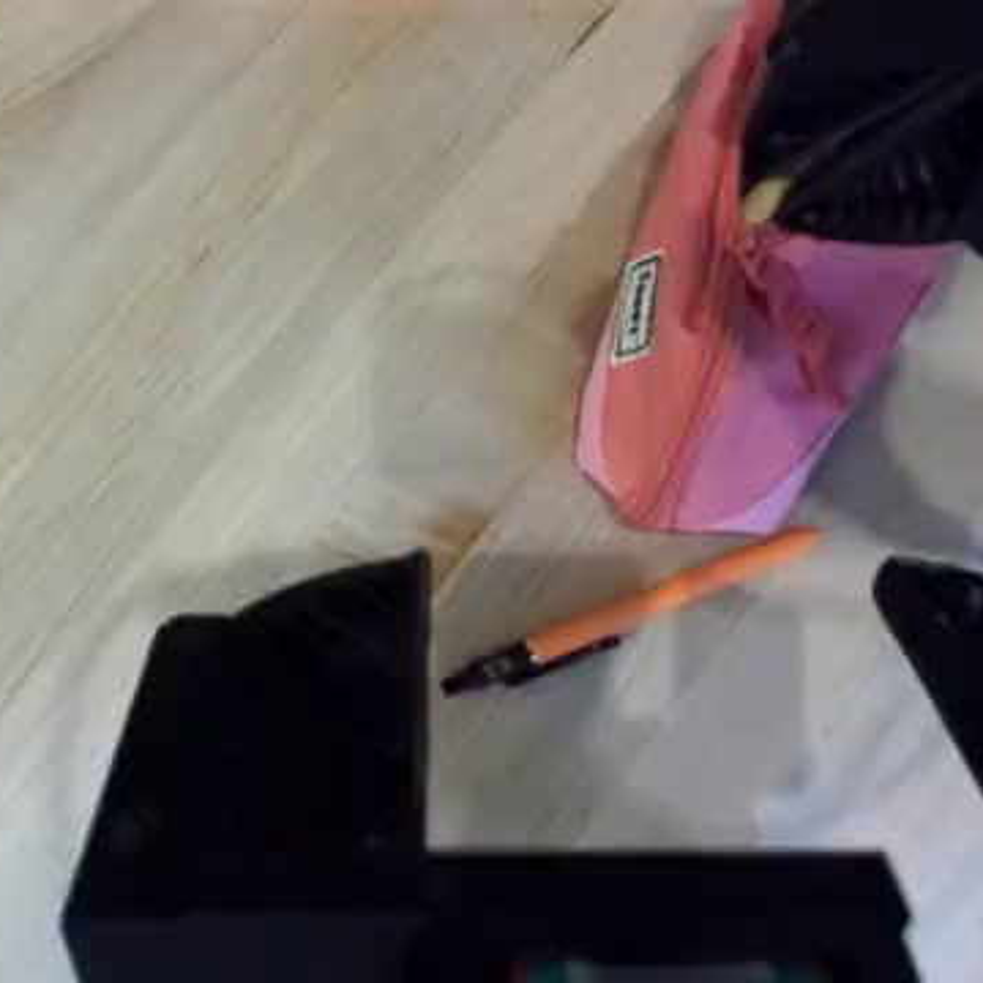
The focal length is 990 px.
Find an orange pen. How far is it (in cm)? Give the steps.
Location: (588, 632)
Opposite edges: (446, 692), (818, 540)
Apparent span = sqrt((818 - 446)**2 + (692 - 540)**2) = 402 px
Real span ~ 14.4 cm
Depth = focal length * real span / apparent span = 990 * 14.4 / 402 = 35.5 cm
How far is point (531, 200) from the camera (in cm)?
37.9
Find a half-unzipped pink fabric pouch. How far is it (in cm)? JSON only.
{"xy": [757, 318], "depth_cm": 28.6}
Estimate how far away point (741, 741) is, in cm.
35.0
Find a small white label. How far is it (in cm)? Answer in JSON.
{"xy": [637, 304], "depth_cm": 33.2}
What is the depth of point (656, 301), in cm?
31.3
